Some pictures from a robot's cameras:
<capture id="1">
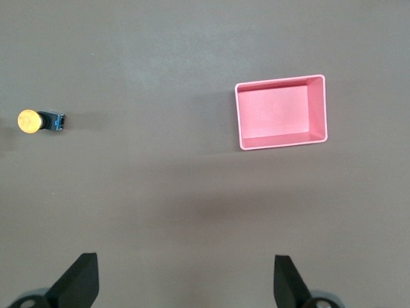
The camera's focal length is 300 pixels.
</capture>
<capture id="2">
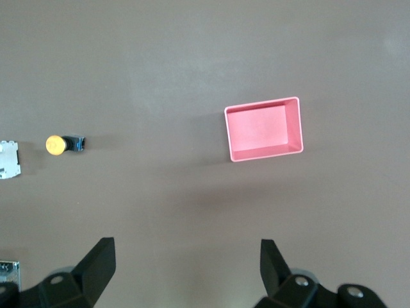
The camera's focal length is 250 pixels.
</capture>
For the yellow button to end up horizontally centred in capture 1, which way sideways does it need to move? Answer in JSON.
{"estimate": "right"}
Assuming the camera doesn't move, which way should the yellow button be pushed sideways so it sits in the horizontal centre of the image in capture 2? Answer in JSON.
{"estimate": "right"}
